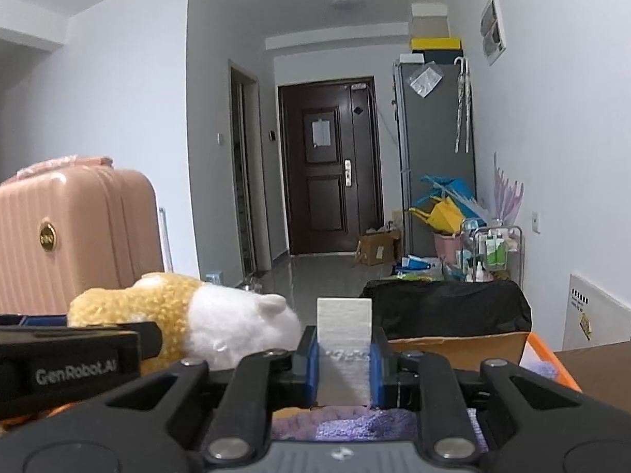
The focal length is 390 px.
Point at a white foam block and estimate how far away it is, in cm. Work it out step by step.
Location: (343, 320)
Edge pixels: (344, 298), (344, 405)
Size in the image = 405 − 298 = 107 px
Real size ≈ 3.7 cm
Depth = focal length × real size ÷ size in the image = 390 × 3.7 ÷ 107 = 13.5 cm
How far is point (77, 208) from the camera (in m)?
0.278
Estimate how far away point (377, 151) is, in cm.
449.2
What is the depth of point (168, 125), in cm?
241.9
